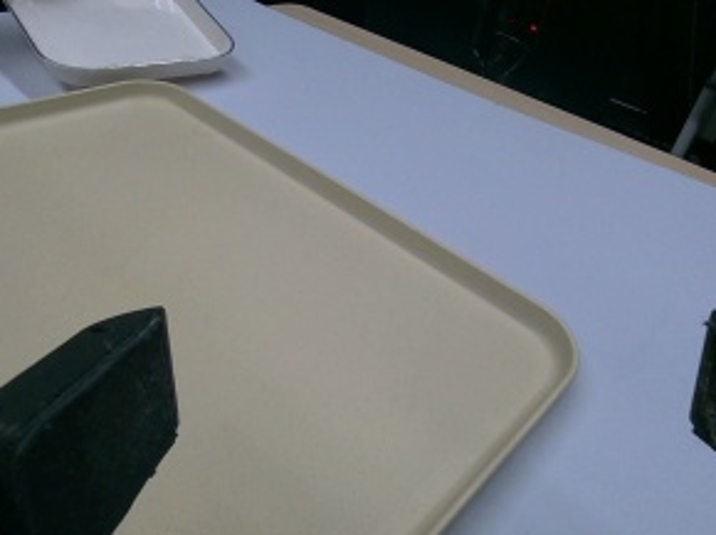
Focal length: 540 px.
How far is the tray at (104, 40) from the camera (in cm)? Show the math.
Physical size ≈ 17.1 cm
Edge pixels: (33, 41), (233, 41)
Size in pixels = 233 - 33 = 200 px
Distance from the camera = focal length * physical size / size in pixels = 540 * 17.1 / 200 = 46.2 cm
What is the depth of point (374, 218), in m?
0.312
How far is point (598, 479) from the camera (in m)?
0.209
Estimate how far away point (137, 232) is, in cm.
28.6
